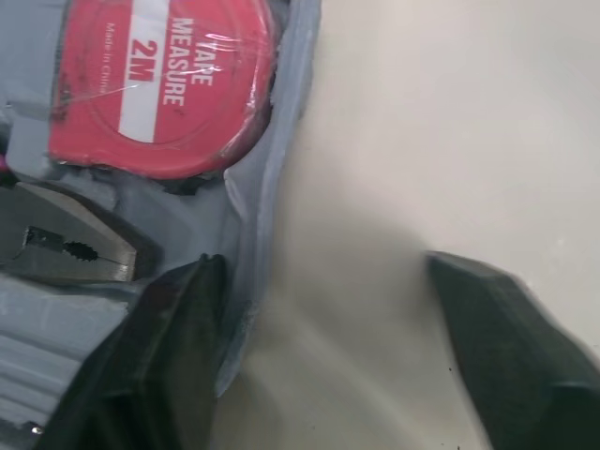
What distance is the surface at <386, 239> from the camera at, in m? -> 0.104 m
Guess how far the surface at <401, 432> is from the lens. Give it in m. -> 0.101 m
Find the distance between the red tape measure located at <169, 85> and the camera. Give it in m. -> 0.092 m
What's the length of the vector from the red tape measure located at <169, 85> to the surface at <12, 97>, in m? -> 0.050 m
